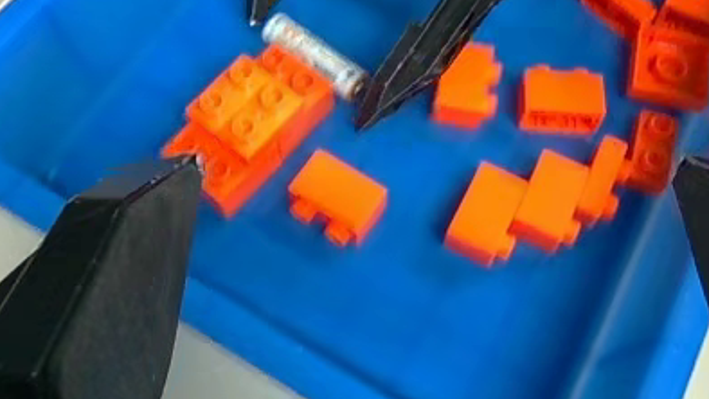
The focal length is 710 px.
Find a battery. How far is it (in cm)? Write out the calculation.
Location: (310, 51)
Edges: (266, 21), (358, 88)
Span in pixels = √((358 − 266)² + (88 − 21)²) = 114 px
True span ≈ 4.5 cm
Depth = focal length × true span / span in pixels = 710 × 4.5 / 114 = 28.0 cm
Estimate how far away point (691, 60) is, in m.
0.27
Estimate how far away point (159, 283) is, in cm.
8.4
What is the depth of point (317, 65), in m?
0.26
